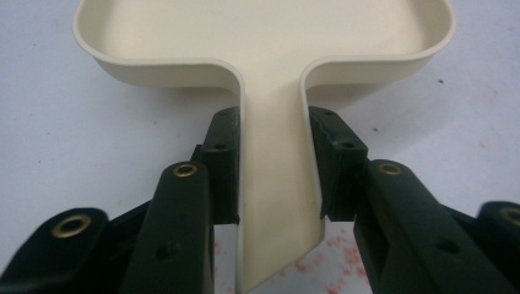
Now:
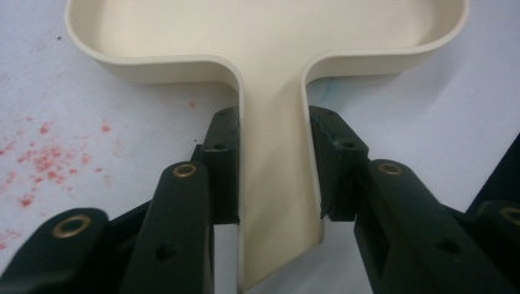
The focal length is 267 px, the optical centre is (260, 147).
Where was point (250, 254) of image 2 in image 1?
moved
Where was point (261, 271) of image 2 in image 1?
moved
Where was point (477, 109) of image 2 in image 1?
out of view
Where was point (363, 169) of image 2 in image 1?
on the gripper
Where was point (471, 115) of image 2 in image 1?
out of view
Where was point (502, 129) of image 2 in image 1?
out of view
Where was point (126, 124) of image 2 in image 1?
hidden
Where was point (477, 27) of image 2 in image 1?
out of view
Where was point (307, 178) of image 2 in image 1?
moved
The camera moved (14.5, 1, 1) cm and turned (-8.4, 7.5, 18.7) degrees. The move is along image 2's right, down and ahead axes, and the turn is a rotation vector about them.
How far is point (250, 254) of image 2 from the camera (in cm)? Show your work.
Match in image 1: it moved, so can't triangulate
Estimated depth ≈ 9.2 cm
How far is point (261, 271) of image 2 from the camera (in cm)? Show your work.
Match in image 1: it moved, so can't triangulate
Estimated depth ≈ 9.1 cm
